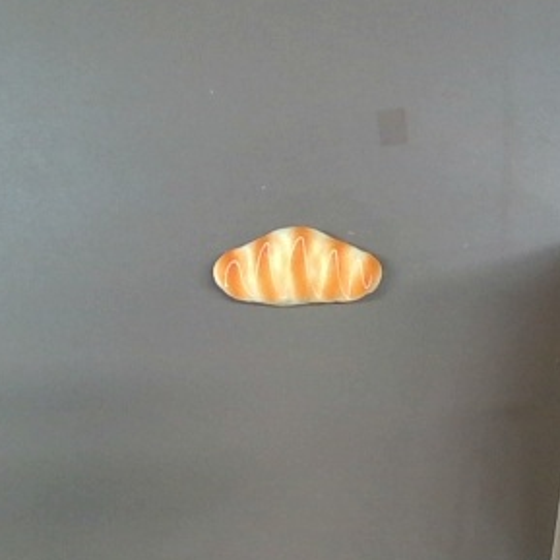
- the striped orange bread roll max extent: 13.5 cm
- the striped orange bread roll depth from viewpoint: 60.1 cm
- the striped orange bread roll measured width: 6.1 cm
